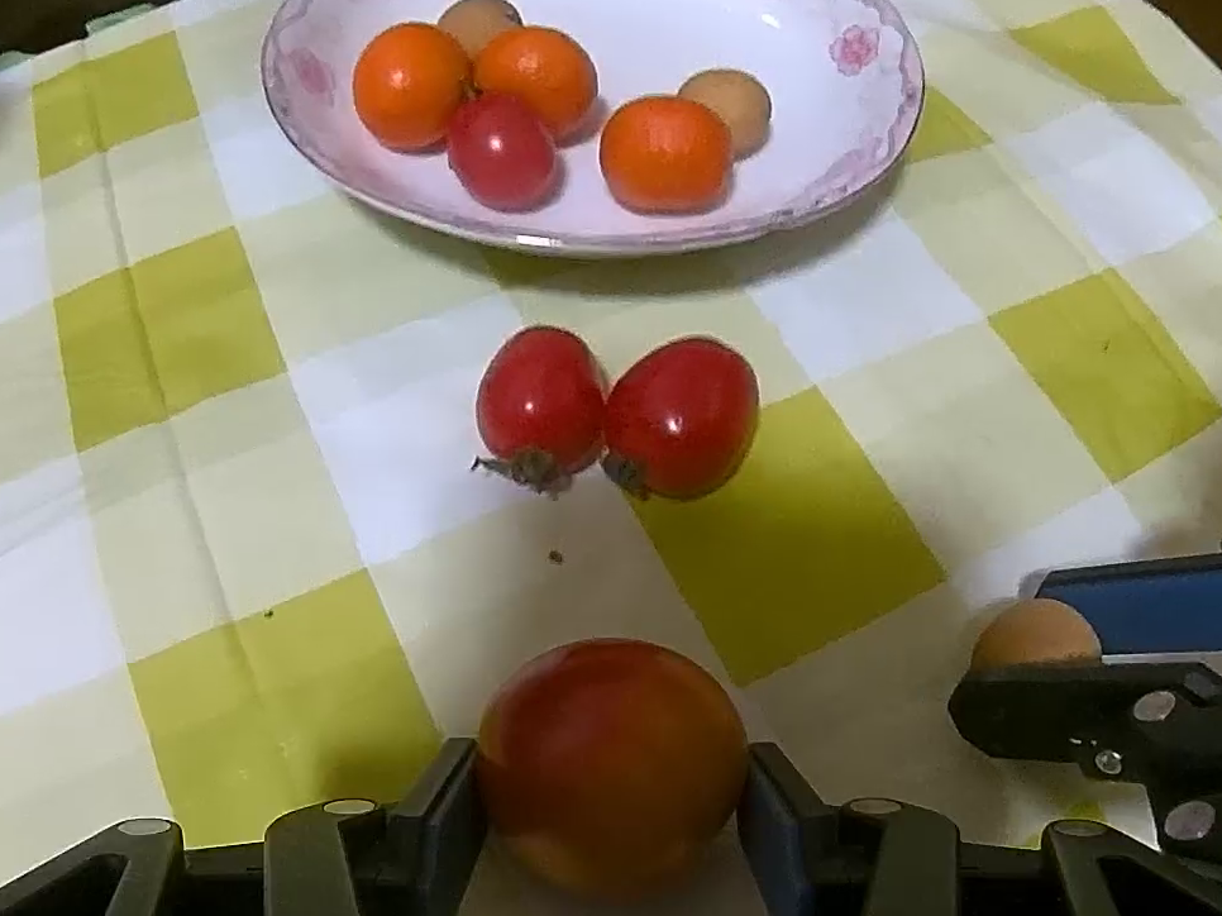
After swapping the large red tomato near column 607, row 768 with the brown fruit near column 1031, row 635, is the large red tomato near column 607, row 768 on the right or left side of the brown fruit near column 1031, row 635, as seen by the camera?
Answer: Right.
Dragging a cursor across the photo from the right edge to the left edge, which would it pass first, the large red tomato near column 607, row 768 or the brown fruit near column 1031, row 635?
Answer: The brown fruit.
